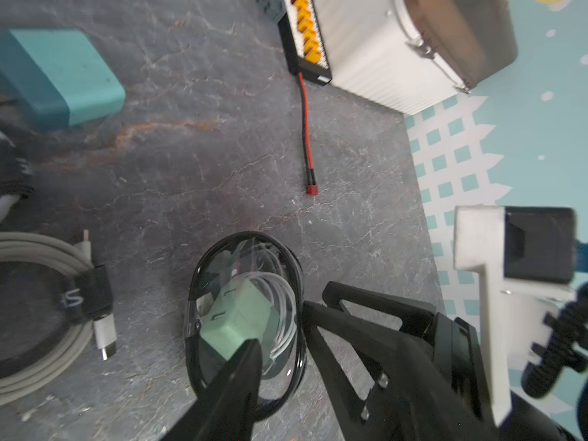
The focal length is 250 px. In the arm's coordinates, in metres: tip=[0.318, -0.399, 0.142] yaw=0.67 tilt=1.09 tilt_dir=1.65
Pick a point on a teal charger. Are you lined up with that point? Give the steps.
Teal charger: at (50, 69)
Where the gripper would land if it went straight down: (193, 335)
Gap right in the image ~ -0.106 m
Gap up in the image ~ 0.129 m
Image right, in the arm's axes = (cos(yaw), sin(yaw)) = (cos(0.67), sin(0.67)) = (0.784, 0.621)
Image up, in the arm's axes = (-sin(yaw), cos(yaw)) = (-0.621, 0.784)
Move = gap right * image right + gap up * image up = -0.106 * (0.784, 0.621) + 0.129 * (-0.621, 0.784) = (-0.163, 0.035) m
Goal = tip + move = (0.318, -0.399) + (-0.163, 0.035) = (0.155, -0.364) m
Length of the move = sqrt((-0.163)**2 + 0.035**2) = 0.167 m
Lined up (within 0.02 m)? 0.167 >= 0.02, so no
